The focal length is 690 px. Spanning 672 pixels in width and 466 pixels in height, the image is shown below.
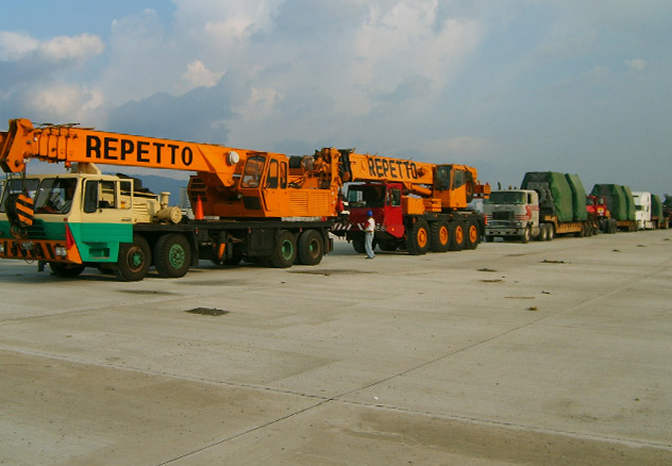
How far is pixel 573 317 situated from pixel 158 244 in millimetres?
9531

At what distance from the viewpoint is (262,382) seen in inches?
279

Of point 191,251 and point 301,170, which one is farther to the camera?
point 301,170

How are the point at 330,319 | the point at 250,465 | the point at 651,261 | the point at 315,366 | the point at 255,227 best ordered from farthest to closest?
the point at 651,261
the point at 255,227
the point at 330,319
the point at 315,366
the point at 250,465

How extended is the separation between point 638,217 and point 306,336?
52.5 meters

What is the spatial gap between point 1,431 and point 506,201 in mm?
31746

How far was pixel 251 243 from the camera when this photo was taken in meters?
18.5

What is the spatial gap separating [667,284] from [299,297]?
9.05 metres

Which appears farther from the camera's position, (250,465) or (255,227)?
(255,227)

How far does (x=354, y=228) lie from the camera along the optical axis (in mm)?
24445

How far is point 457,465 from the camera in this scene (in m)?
4.87

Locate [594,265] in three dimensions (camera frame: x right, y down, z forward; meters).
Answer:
(8.21, 1.03, 21.72)

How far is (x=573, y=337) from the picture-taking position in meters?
9.51

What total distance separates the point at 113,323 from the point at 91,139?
6507 mm

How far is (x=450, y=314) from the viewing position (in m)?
11.4

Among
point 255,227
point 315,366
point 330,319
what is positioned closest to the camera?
point 315,366

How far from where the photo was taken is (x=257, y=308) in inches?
473

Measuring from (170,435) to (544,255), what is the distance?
2269 cm

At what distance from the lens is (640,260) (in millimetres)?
24027

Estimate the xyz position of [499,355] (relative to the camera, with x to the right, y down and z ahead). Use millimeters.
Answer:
(1975, 1486, 8331)

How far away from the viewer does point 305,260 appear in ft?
66.9

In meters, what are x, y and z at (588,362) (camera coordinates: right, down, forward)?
(2.96, 1.51, 8.04)

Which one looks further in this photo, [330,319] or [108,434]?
[330,319]
